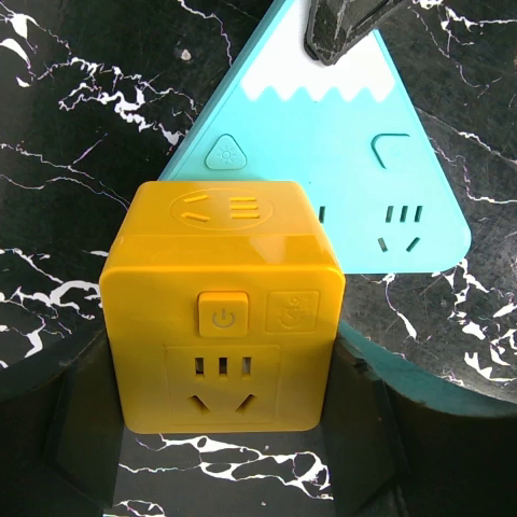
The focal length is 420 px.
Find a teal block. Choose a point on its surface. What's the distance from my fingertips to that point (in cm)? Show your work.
Where the fingertips would meet: at (225, 317), depth ≈ 14.9 cm
Teal block: at (359, 183), depth ≈ 16.9 cm
Ahead = object depth − fingertip depth = 16.9 − 14.9 = 2.0 cm
Right of the fingertips ≈ 5.4 cm
Down from the fingertips ≈ -5.1 cm
Straight-line distance = √(ahead² + right² + down²) = √(2.0² + 5.4² + (-5.1)²) = 7.7 cm
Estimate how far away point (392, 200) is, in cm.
17.3
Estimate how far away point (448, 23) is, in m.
0.194
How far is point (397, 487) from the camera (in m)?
0.074
